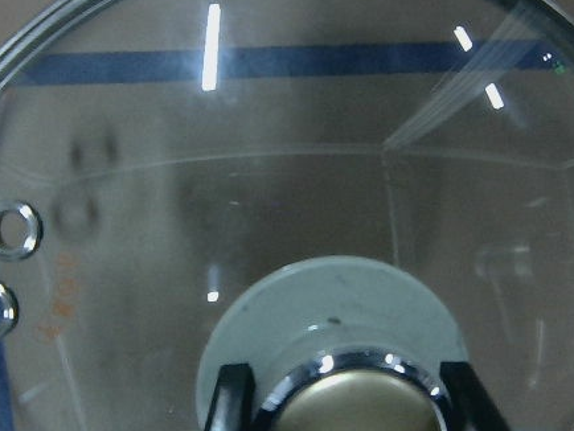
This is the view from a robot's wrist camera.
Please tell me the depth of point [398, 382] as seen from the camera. 5.0 in.
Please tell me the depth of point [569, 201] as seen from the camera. 8.5 in.
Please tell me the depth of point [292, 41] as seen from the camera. 7.9 in.
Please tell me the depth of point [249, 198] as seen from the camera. 8.3 in.
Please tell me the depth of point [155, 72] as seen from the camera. 7.8 in.
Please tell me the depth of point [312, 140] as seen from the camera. 8.2 in.
